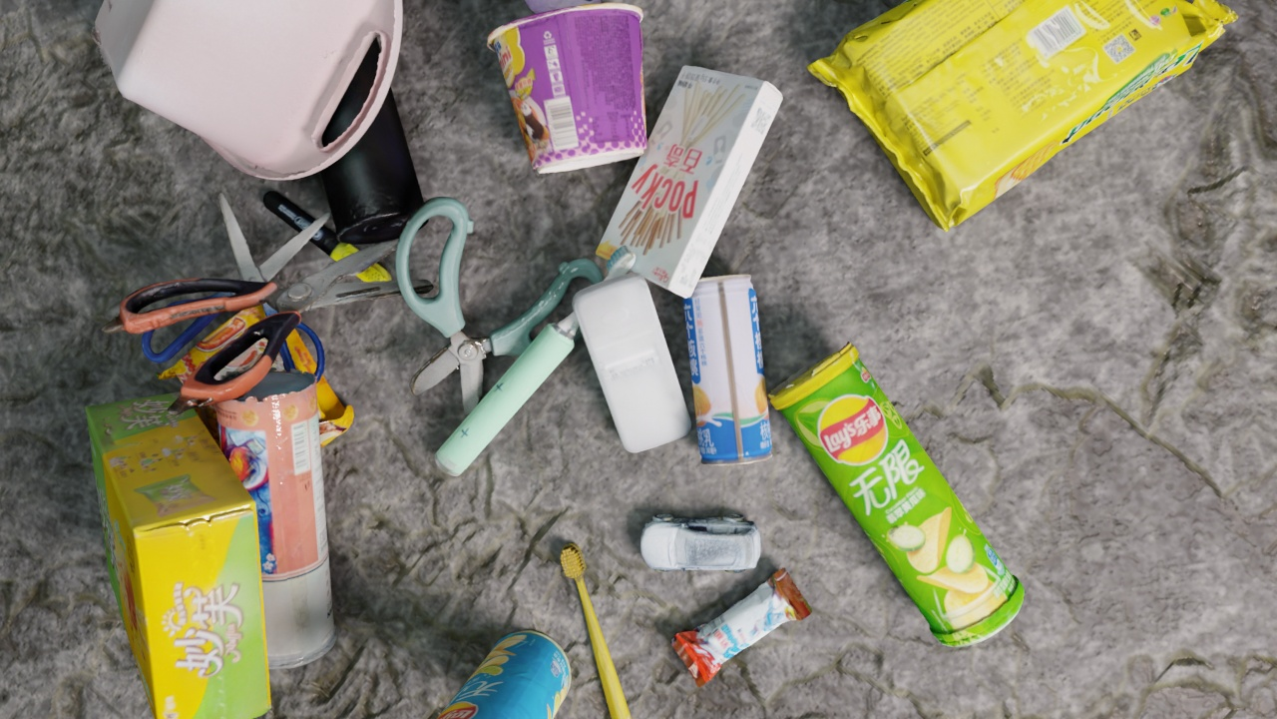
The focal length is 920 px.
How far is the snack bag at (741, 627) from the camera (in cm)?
68.7
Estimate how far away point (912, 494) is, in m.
0.612
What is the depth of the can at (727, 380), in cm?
66.8
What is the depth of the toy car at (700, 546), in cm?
68.5
